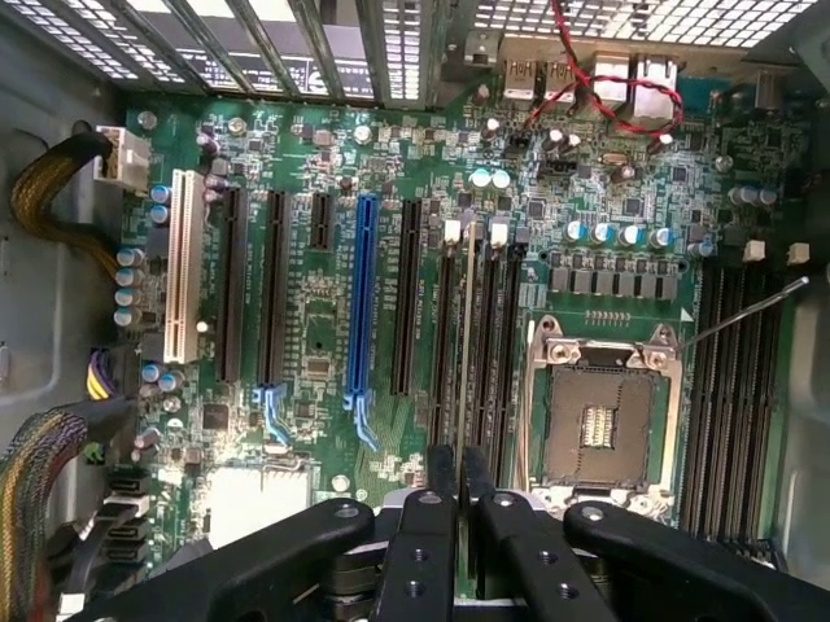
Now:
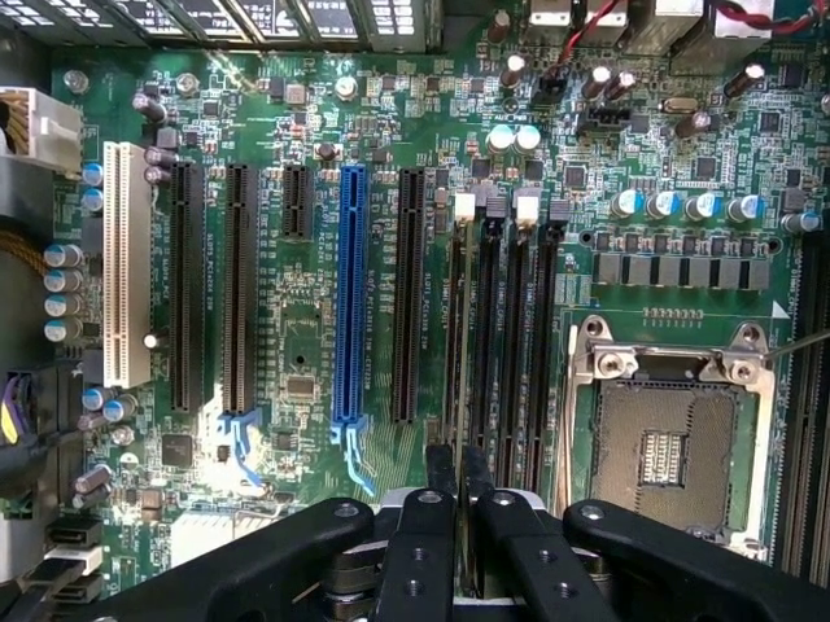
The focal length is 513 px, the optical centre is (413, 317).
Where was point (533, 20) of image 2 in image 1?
[506, 93]
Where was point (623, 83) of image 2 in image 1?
[571, 142]
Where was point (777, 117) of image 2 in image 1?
[684, 171]
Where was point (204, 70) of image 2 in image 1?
[250, 116]
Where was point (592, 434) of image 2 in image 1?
[545, 407]
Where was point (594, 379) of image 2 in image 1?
[547, 364]
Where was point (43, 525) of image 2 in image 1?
[104, 475]
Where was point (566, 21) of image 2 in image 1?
[530, 95]
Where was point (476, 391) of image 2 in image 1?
[457, 373]
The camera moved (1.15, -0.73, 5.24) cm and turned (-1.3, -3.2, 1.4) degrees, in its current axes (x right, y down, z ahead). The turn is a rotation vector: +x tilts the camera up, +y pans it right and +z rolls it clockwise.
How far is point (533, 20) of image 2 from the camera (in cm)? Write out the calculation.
Same point in image 1: (506, 93)
Lens distortion: small
With the camera's turn undone = (506, 93) rotated by (1.3, 3.2, -1.4) degrees = (531, 74)
Shift in y = 74 - 20 = 54 px
Pixels from centre = 74 - 317 = -243 px
Depth = (focal length · move down - pixels from centre · move ahead) / shift = (513 · (-0.73) - (-243) · 5.24) / 54 = (-374.49 - (-1273.32)) / 54 = 898.83 / 54 = 16.6 cm
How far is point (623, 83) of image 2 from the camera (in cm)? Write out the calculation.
Same point in image 1: (571, 142)
Lens distortion: small
With the camera's turn undone = (571, 142) rotated by (1.3, 3.2, -1.4) degrees = (600, 121)
Shift in y = 121 - 83 = 38 px
Pixels from centre = 121 - 317 = -196 px
Depth = (focal length · move down - pixels from centre · move ahead) / shift = (513 · (-0.73) - (-196) · 5.24) / 38 = (-374.49 - (-1027.04)) / 38 = 652.55 / 38 = 17.2 cm
